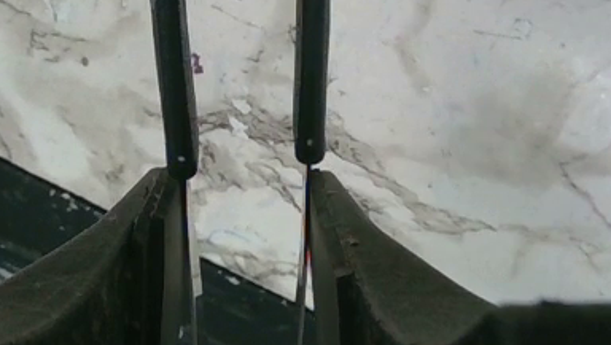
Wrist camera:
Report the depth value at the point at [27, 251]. around 36.2 centimetres
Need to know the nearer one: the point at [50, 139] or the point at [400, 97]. the point at [400, 97]
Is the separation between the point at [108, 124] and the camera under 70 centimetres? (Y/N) Y
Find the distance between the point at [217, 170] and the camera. around 31.5 centimetres
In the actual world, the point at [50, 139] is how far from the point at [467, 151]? around 19.2 centimetres
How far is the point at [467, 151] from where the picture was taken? around 28.7 centimetres
